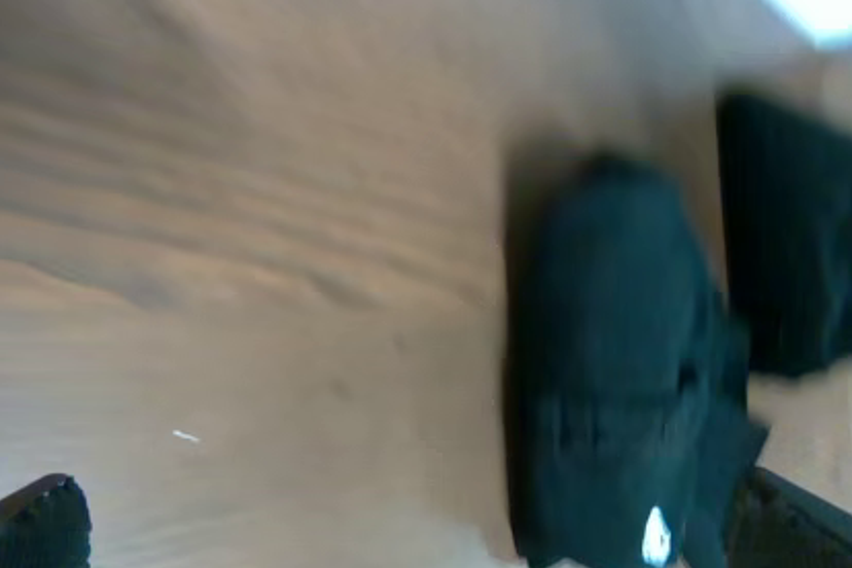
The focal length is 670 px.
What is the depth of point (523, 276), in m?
0.375
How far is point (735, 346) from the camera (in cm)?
44.4
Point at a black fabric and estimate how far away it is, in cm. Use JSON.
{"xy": [805, 175], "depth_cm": 58.8}
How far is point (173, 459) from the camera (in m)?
0.232
